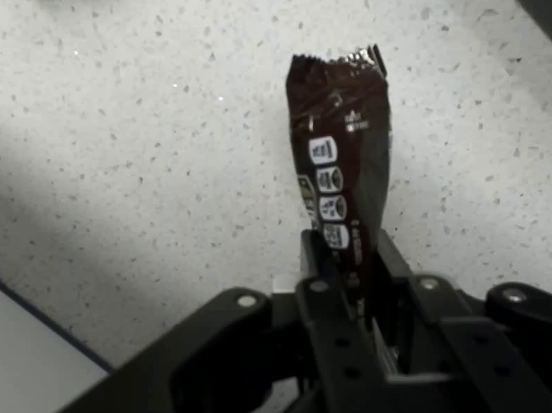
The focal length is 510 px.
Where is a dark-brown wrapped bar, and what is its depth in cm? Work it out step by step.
Pixel: (341, 163)
Opposite edges: (296, 172), (389, 165)
Apparent size = √((389 − 296)² + (172 − 165)²) = 93 px
Actual size ≈ 2.6 cm
Distance from the camera = focal length × actual size / apparent size = 510 × 2.6 / 93 = 14.3 cm
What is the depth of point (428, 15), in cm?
19.0
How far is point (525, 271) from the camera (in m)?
0.219
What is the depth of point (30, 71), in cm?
22.5
